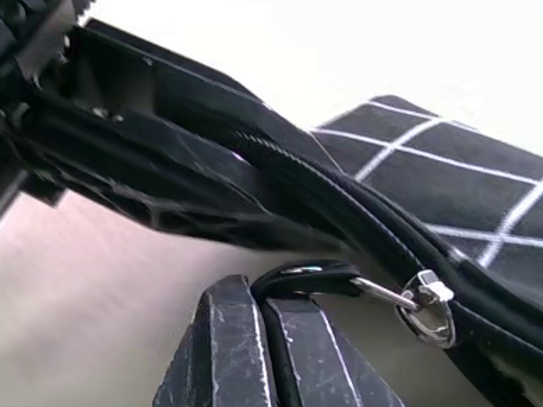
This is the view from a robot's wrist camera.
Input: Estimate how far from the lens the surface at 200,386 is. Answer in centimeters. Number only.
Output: 6.4
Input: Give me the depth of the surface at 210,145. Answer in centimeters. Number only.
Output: 10.5
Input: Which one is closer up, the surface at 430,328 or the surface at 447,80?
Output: surface at 430,328
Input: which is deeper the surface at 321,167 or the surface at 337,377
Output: surface at 321,167
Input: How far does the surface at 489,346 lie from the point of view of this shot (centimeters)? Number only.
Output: 8.6
